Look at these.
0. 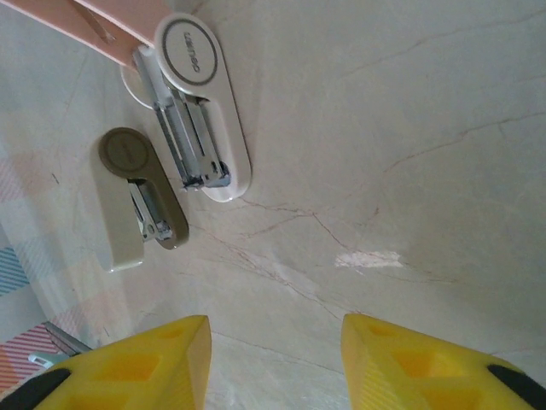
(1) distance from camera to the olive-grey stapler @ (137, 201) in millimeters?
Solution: 166
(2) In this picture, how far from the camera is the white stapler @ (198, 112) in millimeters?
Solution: 116
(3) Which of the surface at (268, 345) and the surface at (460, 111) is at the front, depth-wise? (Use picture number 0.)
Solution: surface at (460, 111)
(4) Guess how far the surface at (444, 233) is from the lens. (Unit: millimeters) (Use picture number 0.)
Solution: 90
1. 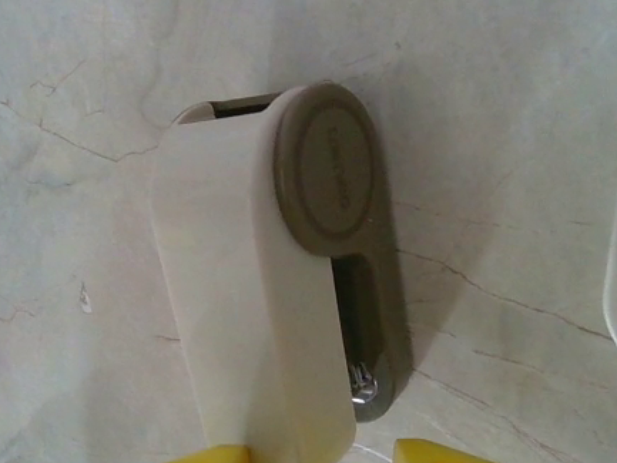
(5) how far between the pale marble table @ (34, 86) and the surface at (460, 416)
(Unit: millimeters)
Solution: 130
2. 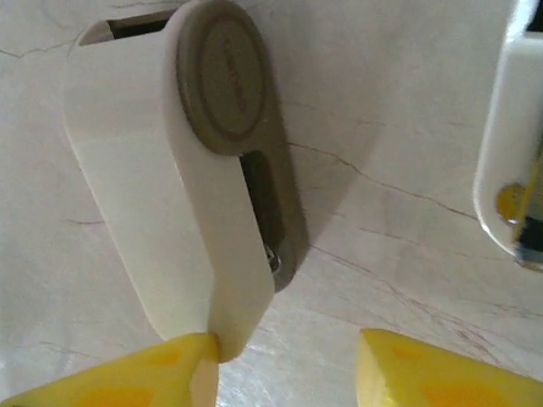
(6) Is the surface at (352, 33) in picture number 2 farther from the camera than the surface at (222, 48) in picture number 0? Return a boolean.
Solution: False
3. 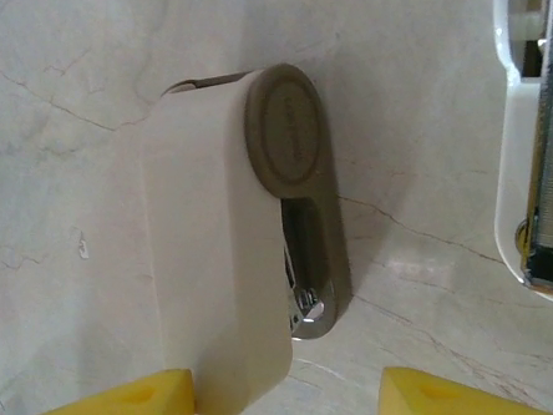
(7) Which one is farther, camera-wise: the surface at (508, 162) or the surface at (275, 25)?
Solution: surface at (275, 25)
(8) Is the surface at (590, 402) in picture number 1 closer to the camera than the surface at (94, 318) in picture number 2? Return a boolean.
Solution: True
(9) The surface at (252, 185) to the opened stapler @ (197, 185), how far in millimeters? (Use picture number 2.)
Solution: 20
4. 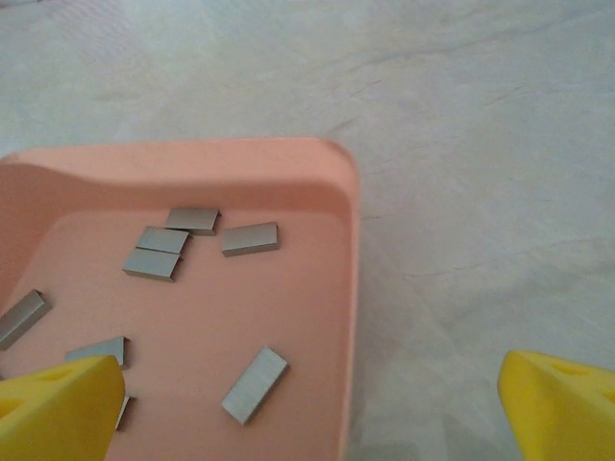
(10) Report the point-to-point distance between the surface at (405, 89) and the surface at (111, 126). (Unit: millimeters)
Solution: 194
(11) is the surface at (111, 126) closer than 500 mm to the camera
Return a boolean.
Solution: True
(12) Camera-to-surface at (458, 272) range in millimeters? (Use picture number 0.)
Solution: 91
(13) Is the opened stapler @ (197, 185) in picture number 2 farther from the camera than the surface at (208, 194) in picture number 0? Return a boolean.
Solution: False
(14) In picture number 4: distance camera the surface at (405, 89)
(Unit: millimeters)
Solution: 227
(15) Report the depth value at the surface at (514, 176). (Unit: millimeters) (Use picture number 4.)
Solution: 181
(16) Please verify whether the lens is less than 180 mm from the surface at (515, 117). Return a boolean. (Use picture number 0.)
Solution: True
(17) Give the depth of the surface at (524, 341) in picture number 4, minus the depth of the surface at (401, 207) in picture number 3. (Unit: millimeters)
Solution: 37
